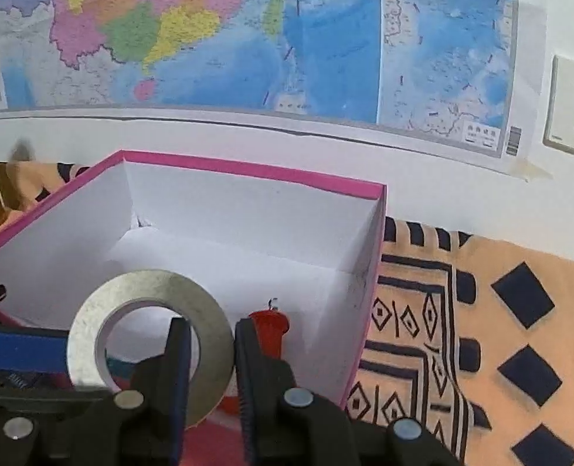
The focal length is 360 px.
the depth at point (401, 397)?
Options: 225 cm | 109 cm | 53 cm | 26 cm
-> 26 cm
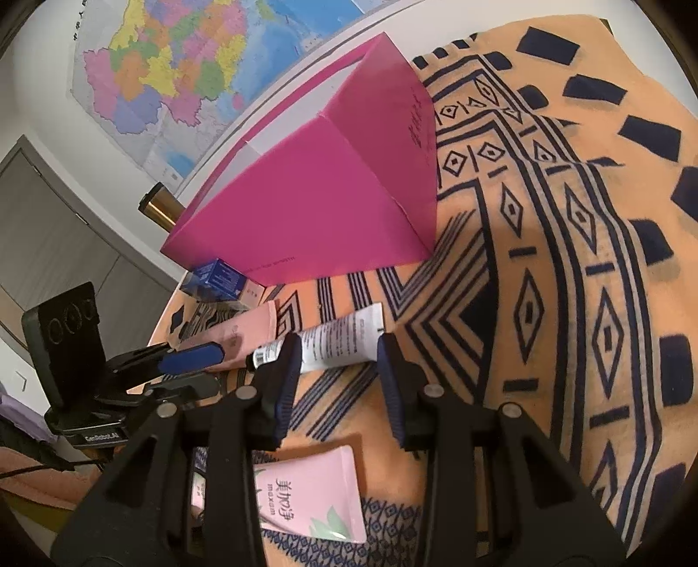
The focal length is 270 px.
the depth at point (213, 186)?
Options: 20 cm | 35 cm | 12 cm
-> 35 cm
